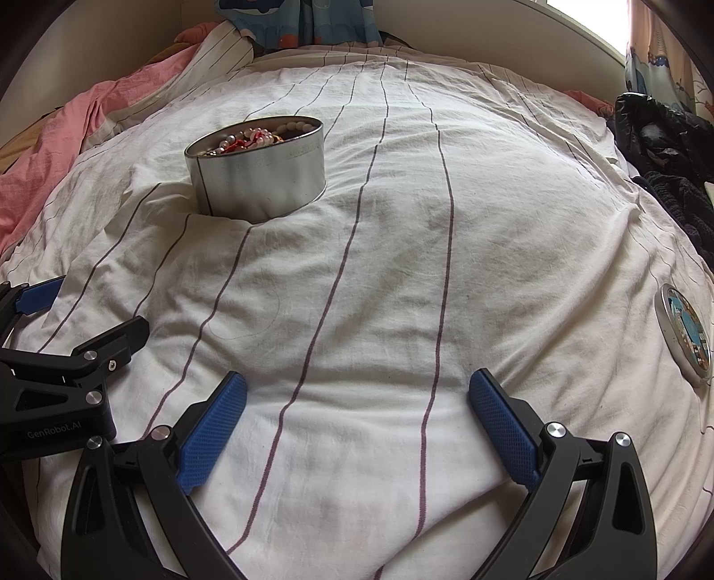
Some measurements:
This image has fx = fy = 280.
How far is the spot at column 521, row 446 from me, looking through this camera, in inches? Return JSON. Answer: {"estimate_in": 2.5}
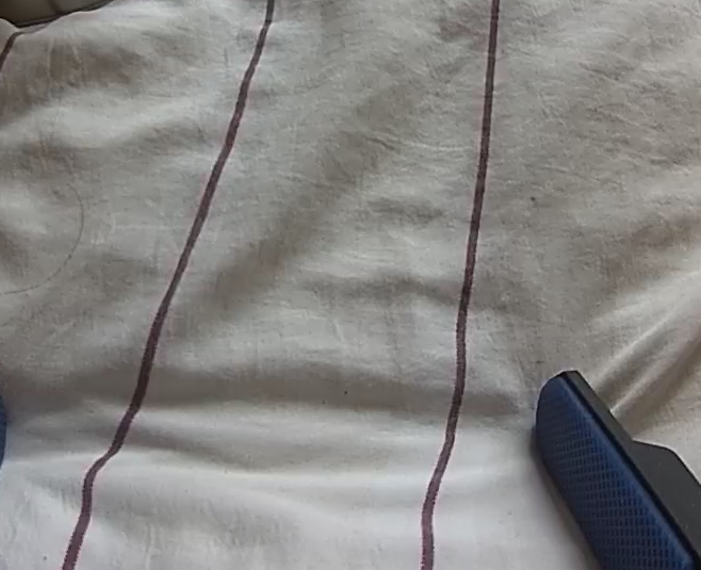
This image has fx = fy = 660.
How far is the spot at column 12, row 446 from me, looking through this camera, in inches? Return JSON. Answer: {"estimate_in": 4.0}
